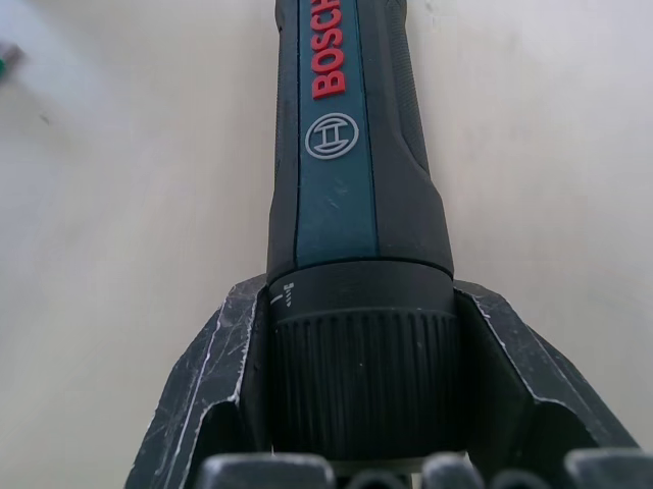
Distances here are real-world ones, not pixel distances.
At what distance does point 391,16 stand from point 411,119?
0.121 ft

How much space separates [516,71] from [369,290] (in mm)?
108

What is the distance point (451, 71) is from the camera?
13.7 cm

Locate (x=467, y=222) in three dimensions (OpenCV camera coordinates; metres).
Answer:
(0.041, -0.005, 0.117)

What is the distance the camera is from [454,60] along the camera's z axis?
0.139 m

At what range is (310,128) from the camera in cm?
9.0

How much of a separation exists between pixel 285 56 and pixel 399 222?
6.0cm

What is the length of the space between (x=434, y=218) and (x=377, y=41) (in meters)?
0.050

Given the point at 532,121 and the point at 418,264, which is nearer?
the point at 418,264

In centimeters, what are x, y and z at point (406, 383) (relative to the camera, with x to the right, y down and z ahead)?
(1.3, 2.4, 6.7)

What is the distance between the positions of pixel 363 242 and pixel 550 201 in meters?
0.074

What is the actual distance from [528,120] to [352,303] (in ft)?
0.318

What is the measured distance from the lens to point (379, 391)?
0.066 meters

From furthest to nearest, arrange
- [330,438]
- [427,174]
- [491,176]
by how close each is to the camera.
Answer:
[491,176] > [427,174] > [330,438]

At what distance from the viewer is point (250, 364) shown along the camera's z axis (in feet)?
0.212

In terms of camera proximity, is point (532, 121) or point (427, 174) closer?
point (427, 174)

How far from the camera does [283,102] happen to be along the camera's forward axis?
0.100 meters

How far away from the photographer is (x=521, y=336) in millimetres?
67

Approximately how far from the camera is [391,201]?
0.258 ft

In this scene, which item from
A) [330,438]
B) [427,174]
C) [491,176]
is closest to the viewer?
[330,438]

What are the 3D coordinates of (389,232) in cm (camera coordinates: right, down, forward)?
(1.2, -0.1, 7.5)

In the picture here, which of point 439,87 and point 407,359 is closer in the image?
point 407,359

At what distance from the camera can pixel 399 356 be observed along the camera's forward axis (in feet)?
0.221
